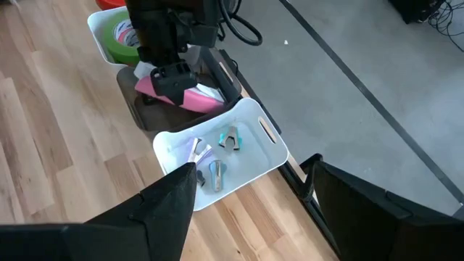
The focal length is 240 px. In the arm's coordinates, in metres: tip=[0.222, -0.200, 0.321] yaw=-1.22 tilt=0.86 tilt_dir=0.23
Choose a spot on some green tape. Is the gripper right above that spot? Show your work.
Green tape: pixel (123, 51)
Spot straight below the gripper: (215, 232)
Error right in the picture ≈ -0.189 m
Error up in the picture ≈ 0.300 m
Picture right, in the arm's axes = (cos(yaw), sin(yaw)) = (cos(-1.22), sin(-1.22)) = (0.344, -0.939)
Picture up, in the arm's axes = (-sin(yaw), cos(yaw)) = (0.939, 0.344)
Move = error right · picture right + error up · picture up = -0.189 · (0.344, -0.939) + 0.300 · (0.939, 0.344) = (0.217, 0.281) m
Goal = tip + move = (0.222, -0.200) + (0.217, 0.281) = (0.439, 0.081) m
Length of the move = √(0.217² + 0.281²) = 0.355 m
Lined up (within 0.02 m)? 0.355 ≥ 0.02, so no
